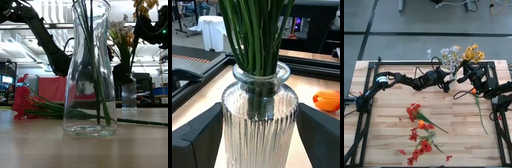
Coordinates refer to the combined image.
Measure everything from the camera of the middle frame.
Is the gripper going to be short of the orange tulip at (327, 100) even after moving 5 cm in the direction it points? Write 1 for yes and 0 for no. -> 1
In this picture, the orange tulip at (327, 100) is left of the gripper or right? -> Right.
